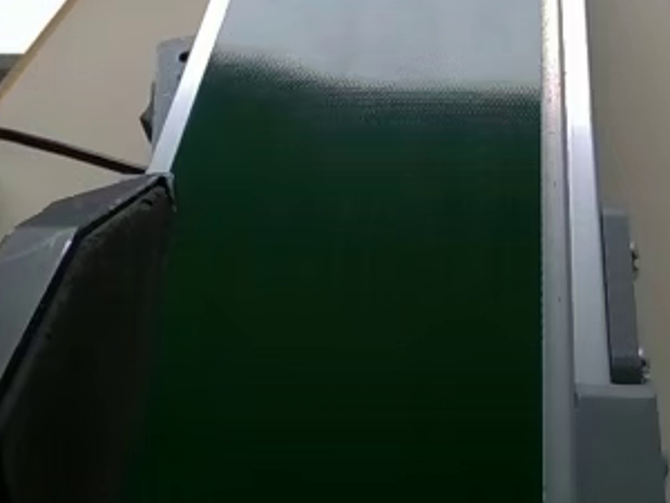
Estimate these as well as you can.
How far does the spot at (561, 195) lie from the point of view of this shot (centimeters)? The range from the camera to the spot at (561, 195) is 16.4cm.
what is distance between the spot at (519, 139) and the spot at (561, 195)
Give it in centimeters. The actual distance between the spot at (519, 139) and the spot at (561, 195) is close to 1.7cm.
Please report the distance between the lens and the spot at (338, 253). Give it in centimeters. Measured from the camera, the spot at (338, 253) is 16.7cm away.
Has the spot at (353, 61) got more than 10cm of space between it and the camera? yes
